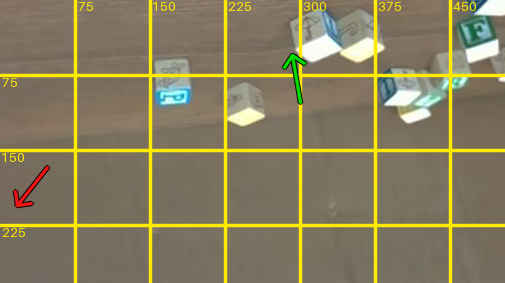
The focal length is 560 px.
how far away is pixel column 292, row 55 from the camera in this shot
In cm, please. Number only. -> 51.7
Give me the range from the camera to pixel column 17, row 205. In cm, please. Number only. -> 58.5
